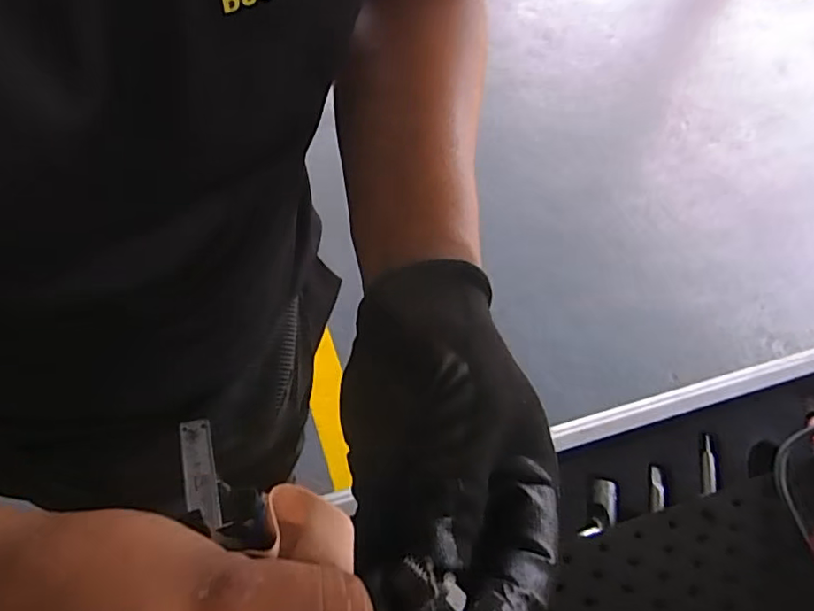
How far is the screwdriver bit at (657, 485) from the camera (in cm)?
42.0
